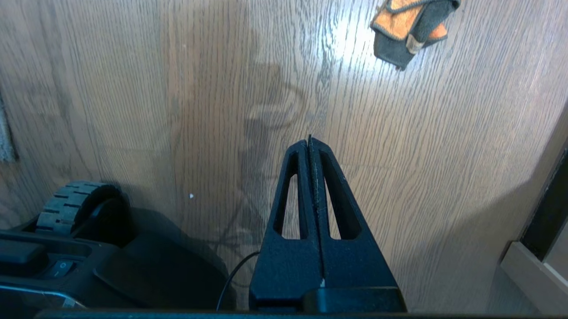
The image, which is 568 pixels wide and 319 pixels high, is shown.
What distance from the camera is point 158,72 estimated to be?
0.43 metres

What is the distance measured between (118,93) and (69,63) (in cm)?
8.2

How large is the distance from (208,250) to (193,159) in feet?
0.63

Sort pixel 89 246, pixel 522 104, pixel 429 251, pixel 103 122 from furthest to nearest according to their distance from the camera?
pixel 429 251, pixel 103 122, pixel 522 104, pixel 89 246

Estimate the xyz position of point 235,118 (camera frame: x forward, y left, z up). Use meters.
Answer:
(0.451, 0.076, 0.064)

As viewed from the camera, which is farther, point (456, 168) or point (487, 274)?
point (487, 274)

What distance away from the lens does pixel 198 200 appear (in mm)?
511

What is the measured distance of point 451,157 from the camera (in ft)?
1.50

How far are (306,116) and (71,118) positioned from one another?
0.39m

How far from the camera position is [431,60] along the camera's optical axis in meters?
0.41

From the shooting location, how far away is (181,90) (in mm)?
439

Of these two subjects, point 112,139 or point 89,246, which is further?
point 112,139

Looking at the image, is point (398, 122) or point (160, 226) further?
point (160, 226)

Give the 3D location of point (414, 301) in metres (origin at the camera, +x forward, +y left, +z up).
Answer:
(0.582, -0.273, -0.299)

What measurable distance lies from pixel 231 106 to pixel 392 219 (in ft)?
1.13

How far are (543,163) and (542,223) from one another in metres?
0.10

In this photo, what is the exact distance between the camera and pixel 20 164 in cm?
50.3

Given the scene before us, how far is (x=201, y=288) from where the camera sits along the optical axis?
0.46m

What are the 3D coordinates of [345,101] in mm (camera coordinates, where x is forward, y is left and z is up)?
(432, -94, 88)

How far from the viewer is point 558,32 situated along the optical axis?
0.37m

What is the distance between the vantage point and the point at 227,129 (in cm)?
45.8

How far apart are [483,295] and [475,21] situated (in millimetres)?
522

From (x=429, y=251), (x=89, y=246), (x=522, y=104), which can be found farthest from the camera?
(x=429, y=251)
